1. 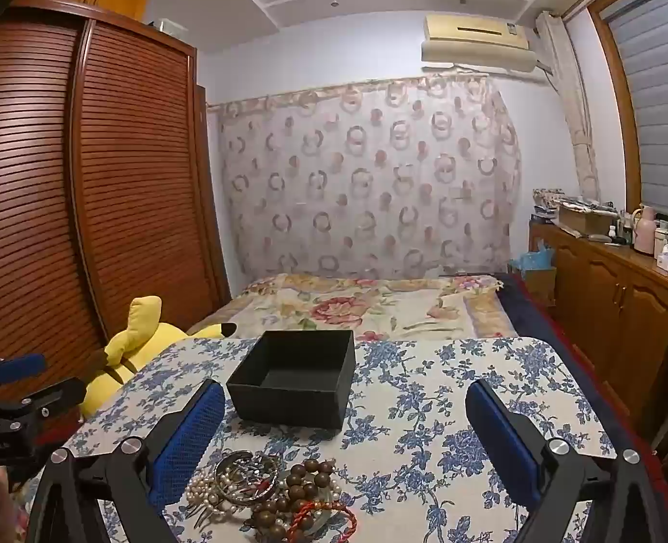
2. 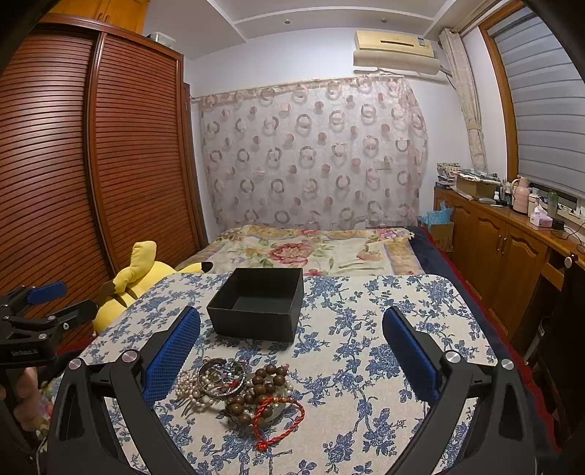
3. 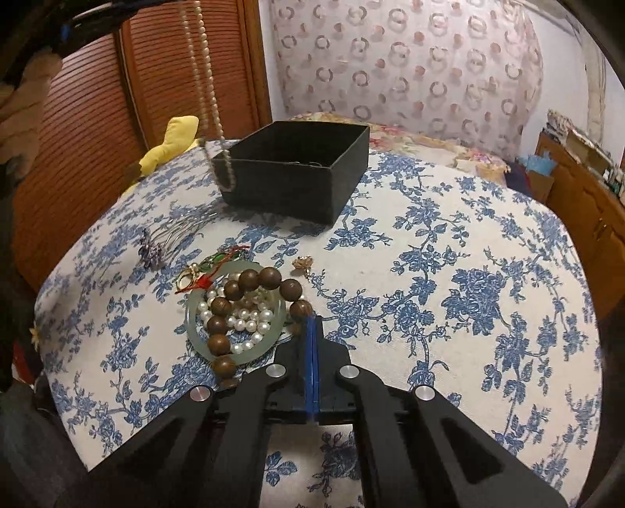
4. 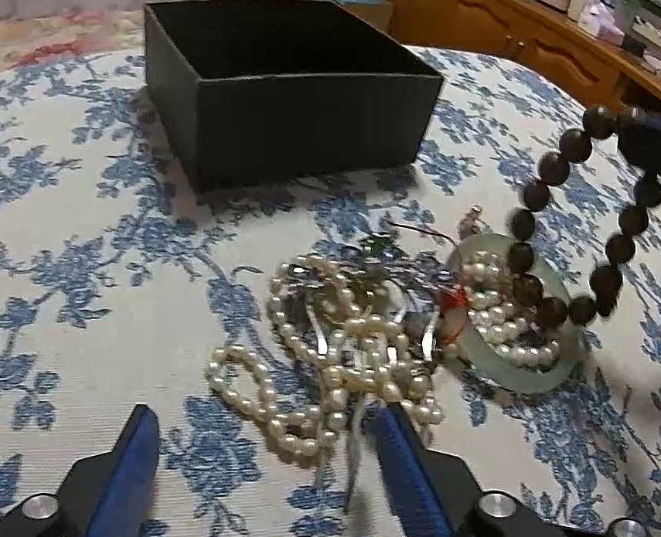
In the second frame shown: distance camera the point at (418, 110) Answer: 165 centimeters
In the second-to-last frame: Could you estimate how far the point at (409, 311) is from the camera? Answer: 15 centimeters
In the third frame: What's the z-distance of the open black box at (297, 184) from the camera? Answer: 19 centimeters
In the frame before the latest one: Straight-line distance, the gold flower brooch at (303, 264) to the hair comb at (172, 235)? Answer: 16 centimeters
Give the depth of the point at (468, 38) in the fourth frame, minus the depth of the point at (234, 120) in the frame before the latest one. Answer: 49 centimeters
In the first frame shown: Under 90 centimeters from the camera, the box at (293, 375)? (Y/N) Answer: Y
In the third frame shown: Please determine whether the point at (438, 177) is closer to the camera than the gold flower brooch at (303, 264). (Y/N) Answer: N
